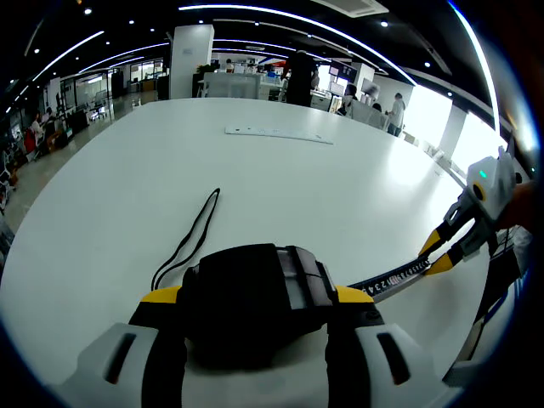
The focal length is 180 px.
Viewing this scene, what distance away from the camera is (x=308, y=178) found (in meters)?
0.289

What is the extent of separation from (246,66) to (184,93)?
7.103ft

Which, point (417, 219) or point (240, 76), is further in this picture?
point (240, 76)

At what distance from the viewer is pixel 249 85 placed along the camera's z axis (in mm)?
1285

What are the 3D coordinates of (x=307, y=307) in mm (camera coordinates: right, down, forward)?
(16, 39, 60)

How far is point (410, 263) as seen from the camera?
16.8 cm

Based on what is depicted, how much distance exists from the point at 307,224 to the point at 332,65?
3764 millimetres

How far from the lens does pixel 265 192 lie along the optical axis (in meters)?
0.241

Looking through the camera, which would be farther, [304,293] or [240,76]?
[240,76]

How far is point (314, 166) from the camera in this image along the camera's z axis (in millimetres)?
327

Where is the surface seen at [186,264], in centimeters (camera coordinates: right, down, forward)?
(-7.1, 5.2, 14.6)

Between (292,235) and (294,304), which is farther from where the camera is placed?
(292,235)

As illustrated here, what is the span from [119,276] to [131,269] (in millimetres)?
16

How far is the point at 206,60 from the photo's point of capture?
349.5 cm

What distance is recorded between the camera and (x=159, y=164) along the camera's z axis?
0.257m

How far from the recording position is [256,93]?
1.326 m

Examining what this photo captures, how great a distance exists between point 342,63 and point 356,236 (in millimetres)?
3828
